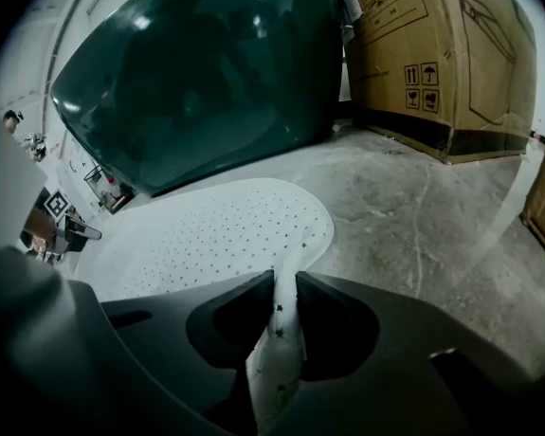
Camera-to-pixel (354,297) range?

Roughly 6.2 cm

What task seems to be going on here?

Gripping a white spotted cloth or mat

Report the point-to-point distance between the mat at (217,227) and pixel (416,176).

Roughly 30.4 cm

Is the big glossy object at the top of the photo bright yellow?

No, it's dark green.

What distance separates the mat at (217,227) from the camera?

Roughly 17.5 cm

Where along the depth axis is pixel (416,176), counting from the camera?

Roughly 15.7 cm

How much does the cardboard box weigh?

The photo can't show how much the box weighs.

